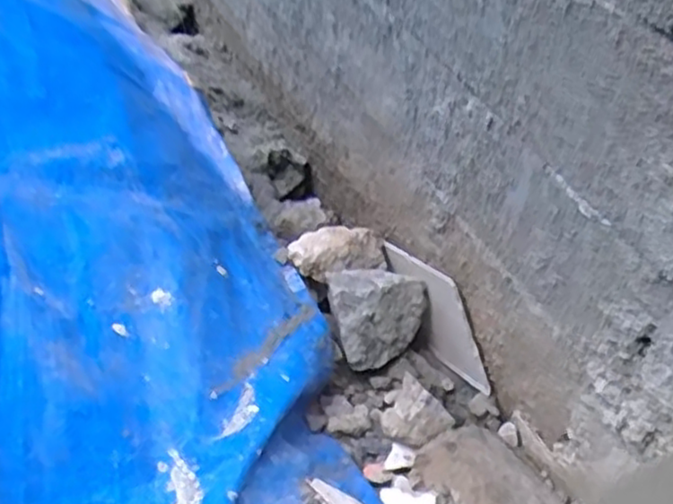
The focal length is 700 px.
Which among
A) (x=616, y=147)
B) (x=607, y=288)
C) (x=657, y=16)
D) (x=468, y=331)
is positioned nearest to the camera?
(x=657, y=16)

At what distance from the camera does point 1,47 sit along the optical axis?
1033 mm

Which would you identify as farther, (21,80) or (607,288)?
(21,80)

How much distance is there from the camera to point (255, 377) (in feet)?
3.276

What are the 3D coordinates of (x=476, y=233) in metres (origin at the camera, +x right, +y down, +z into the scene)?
(0.188, -0.025, 0.945)

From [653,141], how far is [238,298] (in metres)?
0.660

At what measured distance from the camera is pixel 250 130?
1466 mm

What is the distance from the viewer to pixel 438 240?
3.470 ft

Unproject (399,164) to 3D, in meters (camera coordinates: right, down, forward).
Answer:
(0.096, -0.133, 1.069)

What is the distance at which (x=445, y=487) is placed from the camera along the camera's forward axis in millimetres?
953

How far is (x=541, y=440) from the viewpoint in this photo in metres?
1.013

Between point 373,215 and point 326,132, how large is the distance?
180 millimetres

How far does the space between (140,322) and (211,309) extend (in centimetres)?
10.8

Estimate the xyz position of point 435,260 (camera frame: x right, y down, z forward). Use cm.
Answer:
(15.5, 1.3, 109.8)

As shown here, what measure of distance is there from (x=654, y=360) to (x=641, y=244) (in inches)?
5.47

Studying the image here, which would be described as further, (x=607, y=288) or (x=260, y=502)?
(x=260, y=502)

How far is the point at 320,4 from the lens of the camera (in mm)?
1084

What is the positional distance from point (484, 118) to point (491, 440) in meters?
0.493

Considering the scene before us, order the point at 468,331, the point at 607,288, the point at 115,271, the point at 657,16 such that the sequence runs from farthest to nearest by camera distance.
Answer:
the point at 468,331 → the point at 115,271 → the point at 607,288 → the point at 657,16

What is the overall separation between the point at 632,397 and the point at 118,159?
786 millimetres

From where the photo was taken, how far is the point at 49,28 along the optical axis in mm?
1162

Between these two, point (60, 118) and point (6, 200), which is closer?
point (6, 200)

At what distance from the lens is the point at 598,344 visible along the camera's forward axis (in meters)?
0.802
